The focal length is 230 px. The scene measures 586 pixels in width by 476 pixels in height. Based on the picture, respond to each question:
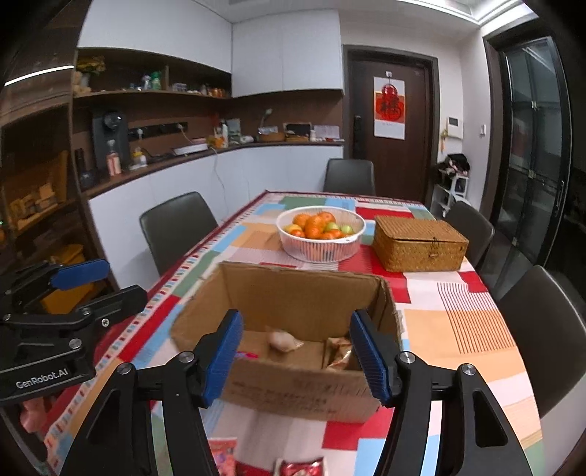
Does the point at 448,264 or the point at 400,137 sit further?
the point at 400,137

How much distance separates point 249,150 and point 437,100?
1.947 metres

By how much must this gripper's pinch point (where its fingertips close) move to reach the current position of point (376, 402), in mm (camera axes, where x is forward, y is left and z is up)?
(53, -80, -117)

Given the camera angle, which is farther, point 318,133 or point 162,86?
point 318,133

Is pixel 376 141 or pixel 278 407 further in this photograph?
pixel 376 141

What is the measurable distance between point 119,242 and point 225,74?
5.890 ft

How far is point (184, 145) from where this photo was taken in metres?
1.638

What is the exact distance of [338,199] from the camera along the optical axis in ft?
3.576

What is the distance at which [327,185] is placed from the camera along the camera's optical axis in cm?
165.9

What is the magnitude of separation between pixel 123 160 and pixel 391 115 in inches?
94.37

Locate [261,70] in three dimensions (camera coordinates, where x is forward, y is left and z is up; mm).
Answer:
(1517, 315, 1626)

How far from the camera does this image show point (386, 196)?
2.345 m

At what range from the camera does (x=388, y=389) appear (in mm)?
64

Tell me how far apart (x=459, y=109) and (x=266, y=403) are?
2.649m

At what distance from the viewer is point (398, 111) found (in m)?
1.843

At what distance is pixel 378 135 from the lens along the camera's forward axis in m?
2.032

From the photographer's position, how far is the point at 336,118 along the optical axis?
6.168 ft

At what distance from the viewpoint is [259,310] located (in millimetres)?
347

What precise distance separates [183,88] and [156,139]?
0.498m

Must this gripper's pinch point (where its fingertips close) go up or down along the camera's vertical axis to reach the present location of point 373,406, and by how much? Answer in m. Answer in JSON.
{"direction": "down", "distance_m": 0.126}

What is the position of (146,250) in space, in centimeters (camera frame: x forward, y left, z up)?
(98.8, 77.8, 0.9)

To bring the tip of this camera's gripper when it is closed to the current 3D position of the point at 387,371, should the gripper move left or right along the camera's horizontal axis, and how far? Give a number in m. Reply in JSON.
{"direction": "right", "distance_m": 0.032}

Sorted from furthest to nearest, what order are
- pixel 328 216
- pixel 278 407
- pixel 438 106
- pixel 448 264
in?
1. pixel 438 106
2. pixel 328 216
3. pixel 448 264
4. pixel 278 407

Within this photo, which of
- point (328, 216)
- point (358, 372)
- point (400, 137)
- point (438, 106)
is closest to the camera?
point (358, 372)

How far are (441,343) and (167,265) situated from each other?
0.922 meters

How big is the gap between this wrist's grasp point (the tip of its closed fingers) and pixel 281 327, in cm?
24.4

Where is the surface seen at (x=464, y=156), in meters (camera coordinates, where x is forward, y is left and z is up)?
(1.599, -1.636, 0.937)
